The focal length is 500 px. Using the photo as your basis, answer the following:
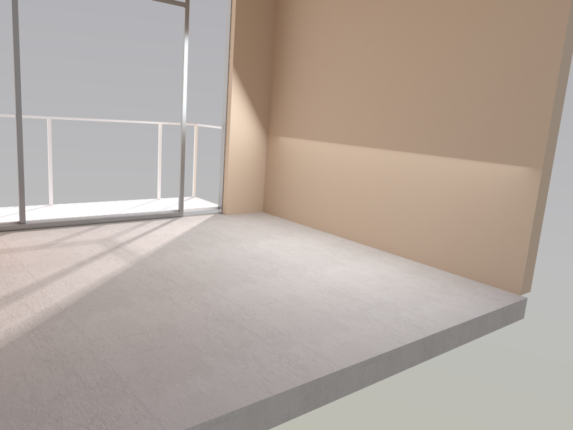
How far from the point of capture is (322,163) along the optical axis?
18.6 ft

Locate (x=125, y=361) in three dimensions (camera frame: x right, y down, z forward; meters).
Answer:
(-0.82, 0.75, 2.54)

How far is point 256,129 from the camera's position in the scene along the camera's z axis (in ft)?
20.6

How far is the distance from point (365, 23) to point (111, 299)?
3624 mm

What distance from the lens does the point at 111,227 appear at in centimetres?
526

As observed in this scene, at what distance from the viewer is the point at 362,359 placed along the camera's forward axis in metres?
2.75

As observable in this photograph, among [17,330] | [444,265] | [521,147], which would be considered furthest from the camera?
[444,265]

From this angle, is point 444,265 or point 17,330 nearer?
point 17,330

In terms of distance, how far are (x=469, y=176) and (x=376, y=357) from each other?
2.14 meters

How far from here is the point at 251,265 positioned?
4.28 metres

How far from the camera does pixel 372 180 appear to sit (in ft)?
16.8

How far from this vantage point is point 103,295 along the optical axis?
3386mm

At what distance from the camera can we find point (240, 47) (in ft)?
19.4

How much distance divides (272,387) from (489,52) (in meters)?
3.23

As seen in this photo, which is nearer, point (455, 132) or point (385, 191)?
point (455, 132)

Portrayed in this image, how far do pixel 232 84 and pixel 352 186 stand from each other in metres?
1.95

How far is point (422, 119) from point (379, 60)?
2.66ft

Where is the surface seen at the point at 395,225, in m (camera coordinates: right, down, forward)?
(1.08, 0.11, 4.93)

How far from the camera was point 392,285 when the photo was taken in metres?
4.02

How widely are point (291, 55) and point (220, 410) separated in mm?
4677

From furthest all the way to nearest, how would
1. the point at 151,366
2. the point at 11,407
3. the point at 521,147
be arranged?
the point at 521,147, the point at 151,366, the point at 11,407

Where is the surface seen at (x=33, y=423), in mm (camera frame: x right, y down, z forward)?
(-1027, 847, 2016)

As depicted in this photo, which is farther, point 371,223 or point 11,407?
point 371,223
